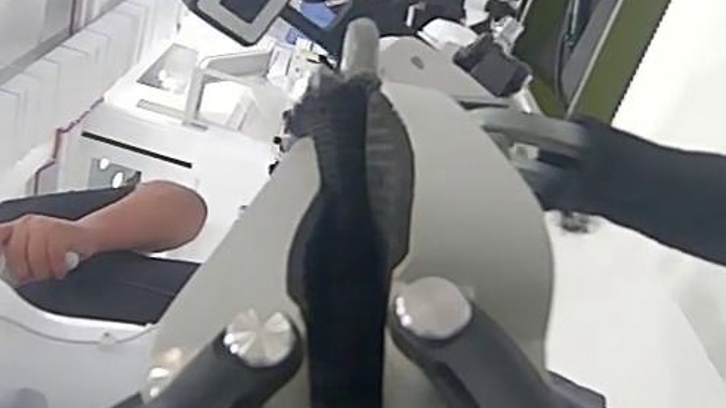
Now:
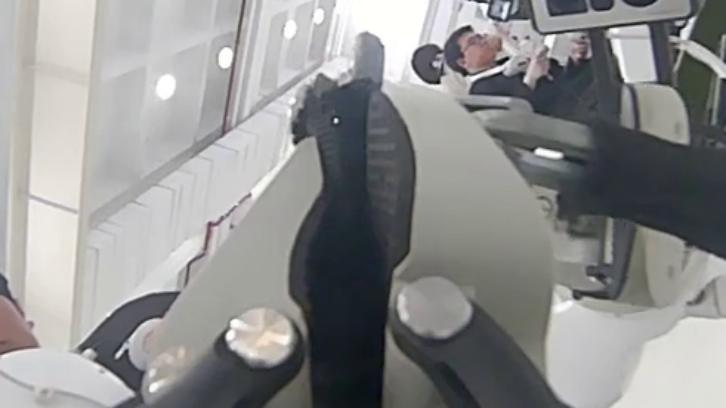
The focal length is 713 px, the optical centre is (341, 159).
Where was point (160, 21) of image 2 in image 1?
out of view
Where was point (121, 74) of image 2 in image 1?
out of view
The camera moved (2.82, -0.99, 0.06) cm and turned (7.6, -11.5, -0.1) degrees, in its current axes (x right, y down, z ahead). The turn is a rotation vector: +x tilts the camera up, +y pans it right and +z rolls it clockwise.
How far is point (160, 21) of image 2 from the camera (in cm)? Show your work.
In image 1: out of view, so can't triangulate
Estimated depth ≈ 581.7 cm
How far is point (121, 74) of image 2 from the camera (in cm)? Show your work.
In image 1: out of view, so can't triangulate
Estimated depth ≈ 555.2 cm
